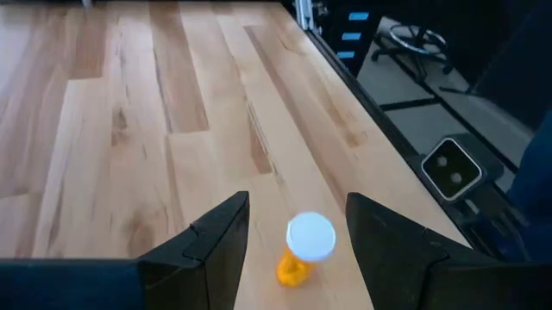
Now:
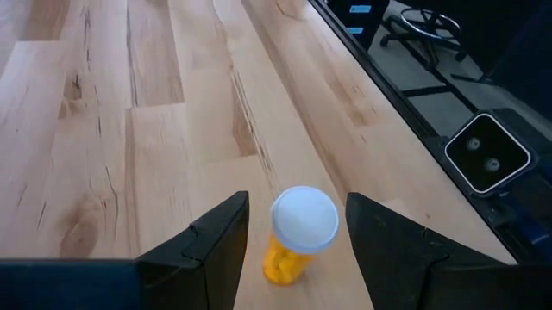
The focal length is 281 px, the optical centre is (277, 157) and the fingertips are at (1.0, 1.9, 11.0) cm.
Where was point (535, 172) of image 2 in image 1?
[486, 183]
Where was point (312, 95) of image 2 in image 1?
[313, 120]
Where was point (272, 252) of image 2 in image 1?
[284, 261]
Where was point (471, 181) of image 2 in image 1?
[442, 191]
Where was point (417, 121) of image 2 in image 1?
[401, 142]
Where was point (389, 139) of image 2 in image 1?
[377, 158]
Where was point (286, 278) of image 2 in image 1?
[296, 282]
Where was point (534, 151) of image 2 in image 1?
[483, 168]
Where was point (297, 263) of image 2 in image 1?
[304, 269]
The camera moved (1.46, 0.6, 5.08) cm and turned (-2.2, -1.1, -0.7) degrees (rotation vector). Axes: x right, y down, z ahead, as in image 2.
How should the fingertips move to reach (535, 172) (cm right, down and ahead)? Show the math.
Same point in image 1: (486, 183)
Lens distortion: small
With the camera's turn undone = (486, 183) rotated by (2.2, 1.1, 0.7) degrees = (494, 175)
Shift in x = 494 - 535 = -41 px
Pixels from centre = 494 - 277 = 217 px
Depth = (focal length · move right - pixels from centre · move ahead) / shift = (281 · 1.46 - 217 · 5.08) / (-41) = (410.26 - 1102.36) / (-41) = -692.1 / (-41) = 16.9 cm
Right of the camera ≈ 15.8 cm
Down from the camera ≈ 0.9 cm
Offset = (right, down, depth) - fingertips = (15.8, 0.9, 16.9) - (1.0, 1.9, 11.0) = (14.8, -1.0, 5.9) cm
Would the fingertips close on that exact spot? no
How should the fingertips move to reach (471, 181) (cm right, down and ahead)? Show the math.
Same point in image 1: (442, 191)
Lens distortion: small
With the camera's turn undone = (442, 191) rotated by (2.2, 1.1, 0.7) degrees = (448, 182)
Shift in x = 448 - 471 = -23 px
Pixels from centre = 448 - 277 = 171 px
Depth = (focal length · move right - pixels from centre · move ahead) / shift = (281 · 1.46 - 171 · 5.08) / (-23) = (410.26 - 868.68) / (-23) = -458.42 / (-23) = 19.9 cm
Right of the camera ≈ 13.9 cm
Down from the camera ≈ 1.7 cm
Offset = (right, down, depth) - fingertips = (13.9, 1.7, 19.9) - (1.0, 1.9, 11.0) = (12.9, -0.2, 8.9) cm
Would the fingertips close on that exact spot? no
